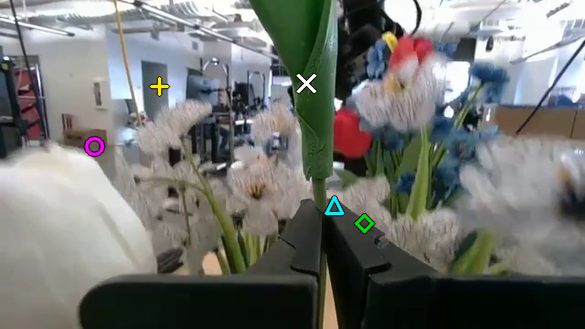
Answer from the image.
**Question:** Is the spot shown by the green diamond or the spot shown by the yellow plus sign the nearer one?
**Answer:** The spot shown by the green diamond.

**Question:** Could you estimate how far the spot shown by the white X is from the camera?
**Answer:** 0.09 m.

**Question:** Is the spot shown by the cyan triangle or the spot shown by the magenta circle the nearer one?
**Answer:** The spot shown by the cyan triangle.

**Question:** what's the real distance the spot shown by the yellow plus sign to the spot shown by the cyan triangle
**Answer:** 5.57 m.

